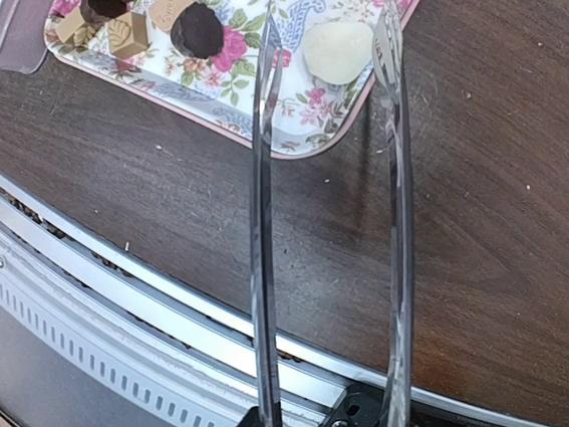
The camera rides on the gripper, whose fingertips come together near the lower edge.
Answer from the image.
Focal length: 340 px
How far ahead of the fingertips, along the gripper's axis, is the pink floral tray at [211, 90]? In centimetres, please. About 11.7 cm along the axis.
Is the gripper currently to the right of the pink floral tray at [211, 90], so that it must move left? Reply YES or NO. YES
